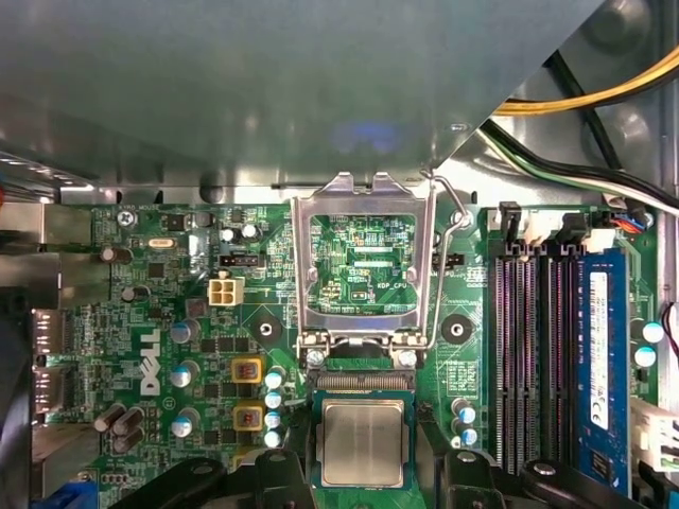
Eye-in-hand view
Relative to the camera, the thin silver-grey square cpu at (363, 439) sits at a depth of 15.2 cm.
As far as I can tell, the surface at (278, 330) is 16.5 cm from the camera.
The depth of the surface at (144, 38) is 6.0 cm.
The vector from the thin silver-grey square cpu at (363, 439) to the surface at (620, 305) has a length of 9.8 cm.
The distance between the lens and the surface at (619, 429) is 13.5 cm.
